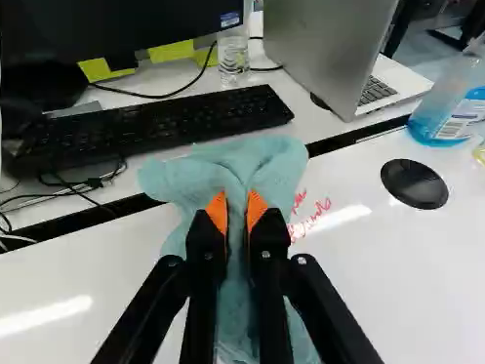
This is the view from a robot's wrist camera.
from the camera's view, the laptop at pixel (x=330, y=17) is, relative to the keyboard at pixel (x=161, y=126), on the right.
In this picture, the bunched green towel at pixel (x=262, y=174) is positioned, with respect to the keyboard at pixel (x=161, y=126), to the right.
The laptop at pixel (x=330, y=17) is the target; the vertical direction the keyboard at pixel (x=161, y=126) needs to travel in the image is up.
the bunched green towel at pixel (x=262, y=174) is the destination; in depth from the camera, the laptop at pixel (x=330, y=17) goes closer
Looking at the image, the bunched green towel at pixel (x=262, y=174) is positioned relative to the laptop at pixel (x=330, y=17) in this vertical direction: down.
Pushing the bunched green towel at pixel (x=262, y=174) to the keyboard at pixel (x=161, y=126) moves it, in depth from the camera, farther
